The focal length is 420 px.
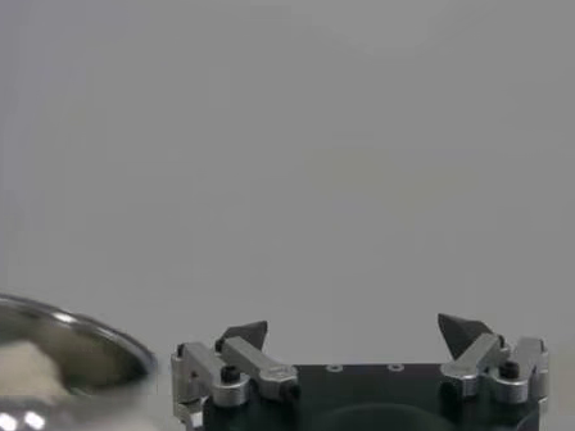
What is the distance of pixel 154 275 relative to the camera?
66.0 centimetres

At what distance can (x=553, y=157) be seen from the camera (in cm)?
55.5

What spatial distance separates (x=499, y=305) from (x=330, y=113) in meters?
0.361

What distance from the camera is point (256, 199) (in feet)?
2.101

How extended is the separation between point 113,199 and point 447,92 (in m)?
0.526

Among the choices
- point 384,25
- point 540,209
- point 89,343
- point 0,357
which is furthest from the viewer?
point 384,25

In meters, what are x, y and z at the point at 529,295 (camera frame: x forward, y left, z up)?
(0.531, -0.325, -0.108)

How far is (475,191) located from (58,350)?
554mm

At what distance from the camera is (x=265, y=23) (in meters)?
0.651

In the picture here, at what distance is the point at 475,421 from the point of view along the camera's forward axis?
12.8 centimetres

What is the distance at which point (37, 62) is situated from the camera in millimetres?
708

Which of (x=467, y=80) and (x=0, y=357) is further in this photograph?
(x=467, y=80)

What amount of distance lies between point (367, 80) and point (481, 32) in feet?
0.581

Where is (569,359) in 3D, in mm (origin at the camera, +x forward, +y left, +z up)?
(506, -367, -189)

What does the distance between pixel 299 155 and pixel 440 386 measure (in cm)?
51.1

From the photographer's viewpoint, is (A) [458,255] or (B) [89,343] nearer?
(B) [89,343]

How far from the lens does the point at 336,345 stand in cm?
58.8

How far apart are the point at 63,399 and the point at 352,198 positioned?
43.5 cm

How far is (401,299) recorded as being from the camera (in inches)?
22.56

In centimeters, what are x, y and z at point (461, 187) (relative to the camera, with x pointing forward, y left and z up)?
(57.9, -24.7, 3.9)

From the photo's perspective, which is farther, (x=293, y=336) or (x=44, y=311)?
(x=293, y=336)

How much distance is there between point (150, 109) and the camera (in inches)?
26.59

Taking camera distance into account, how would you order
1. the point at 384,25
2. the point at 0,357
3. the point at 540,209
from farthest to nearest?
the point at 384,25 → the point at 540,209 → the point at 0,357
